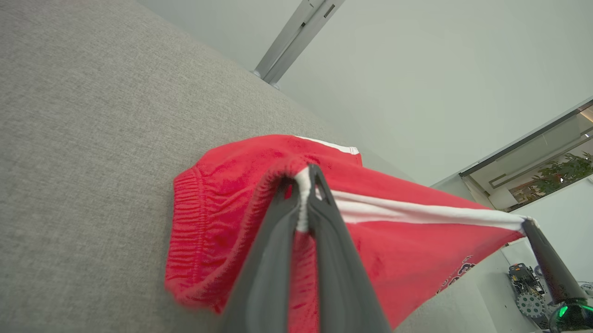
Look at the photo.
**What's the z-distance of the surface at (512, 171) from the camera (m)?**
3.704

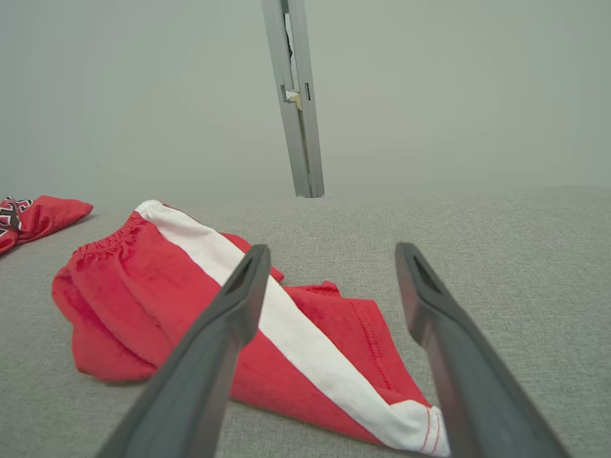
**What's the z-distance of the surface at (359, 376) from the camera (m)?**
0.181

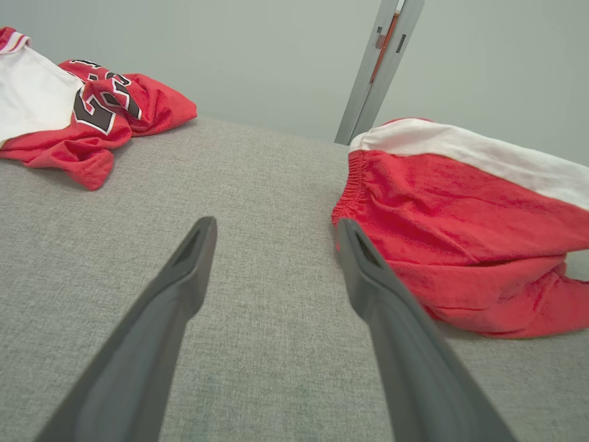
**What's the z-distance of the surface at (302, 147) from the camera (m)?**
0.386

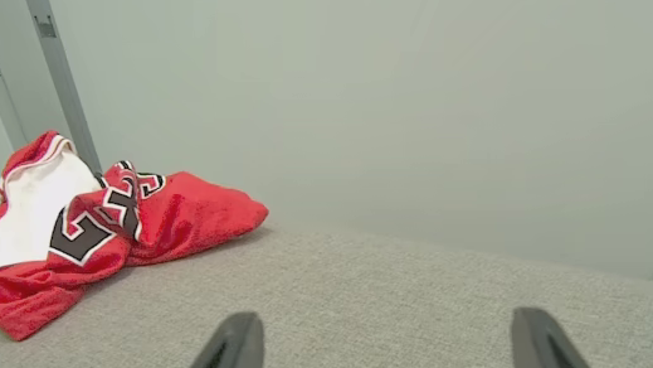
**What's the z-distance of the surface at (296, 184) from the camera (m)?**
0.908

